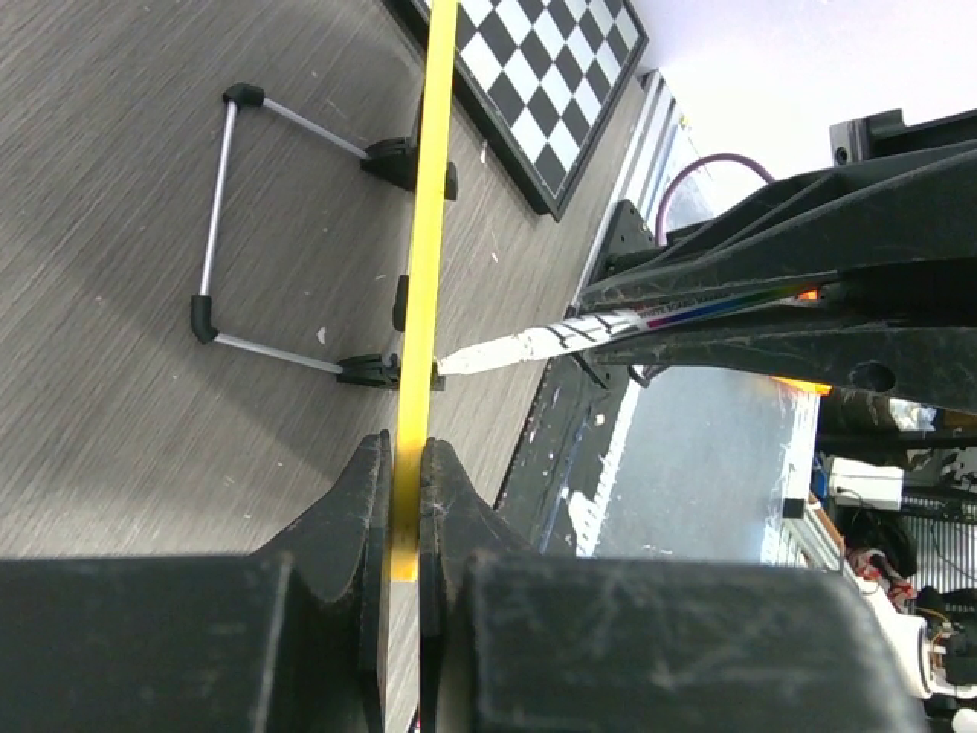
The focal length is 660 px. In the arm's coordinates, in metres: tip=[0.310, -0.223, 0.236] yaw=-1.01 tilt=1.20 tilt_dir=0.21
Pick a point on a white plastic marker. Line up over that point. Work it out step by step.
White plastic marker: at (585, 332)
Spot straight below the gripper: (102, 477)
Error right in the picture ~ 0.070 m
Error up in the picture ~ 0.039 m
Picture right, in the arm's axes = (cos(yaw), sin(yaw)) = (cos(-1.01), sin(-1.01)) = (0.532, -0.847)
Picture up, in the arm's axes = (-sin(yaw), cos(yaw)) = (0.847, 0.532)
Move = error right * picture right + error up * picture up = 0.070 * (0.532, -0.847) + 0.039 * (0.847, 0.532) = (0.070, -0.039) m
Target = tip + move = (0.310, -0.223) + (0.070, -0.039) = (0.380, -0.262) m
Length of the move = sqrt(0.070**2 + (-0.039)**2) = 0.080 m
Already lined up (within 0.02 m)? 0.080 >= 0.02, so no
